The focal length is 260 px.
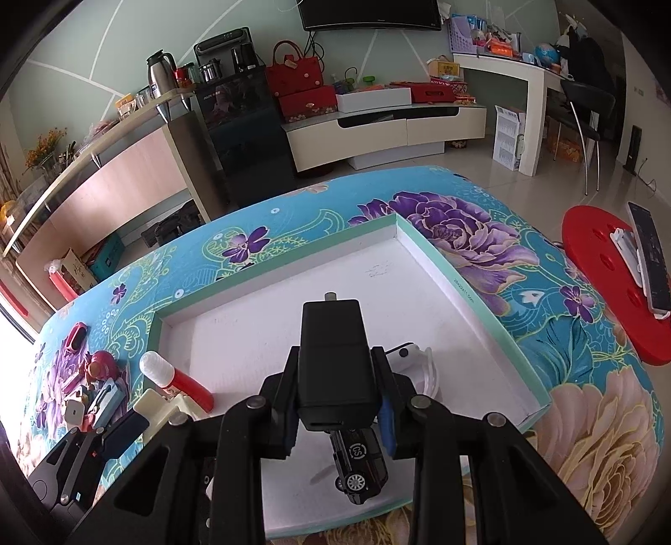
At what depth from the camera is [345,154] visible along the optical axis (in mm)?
1222

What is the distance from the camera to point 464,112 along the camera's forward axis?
117.9cm

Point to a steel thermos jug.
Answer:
(157, 73)

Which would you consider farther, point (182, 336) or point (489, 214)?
point (489, 214)

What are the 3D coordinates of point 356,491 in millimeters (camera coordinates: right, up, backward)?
(12, -110, -107)

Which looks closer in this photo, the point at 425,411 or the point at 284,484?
the point at 425,411

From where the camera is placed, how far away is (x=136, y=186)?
41.30 inches

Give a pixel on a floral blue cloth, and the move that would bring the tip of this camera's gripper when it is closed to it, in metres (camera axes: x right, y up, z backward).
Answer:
[482,234], offset (0.169, 0.099, -0.127)

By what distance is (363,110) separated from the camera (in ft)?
3.65

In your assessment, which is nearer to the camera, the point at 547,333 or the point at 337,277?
the point at 547,333

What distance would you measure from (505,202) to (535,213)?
17.4cm

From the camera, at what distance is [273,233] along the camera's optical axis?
324mm

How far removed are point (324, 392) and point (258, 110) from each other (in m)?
1.21

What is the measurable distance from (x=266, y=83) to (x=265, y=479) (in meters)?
1.25

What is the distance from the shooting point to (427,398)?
0.256 ft

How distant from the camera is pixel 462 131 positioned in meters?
1.28

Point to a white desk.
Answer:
(535,112)

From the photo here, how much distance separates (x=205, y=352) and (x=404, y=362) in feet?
0.61

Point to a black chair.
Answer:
(585, 109)

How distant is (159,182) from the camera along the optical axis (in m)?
1.10

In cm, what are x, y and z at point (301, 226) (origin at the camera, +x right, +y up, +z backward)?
(-4.3, 8.0, -32.3)
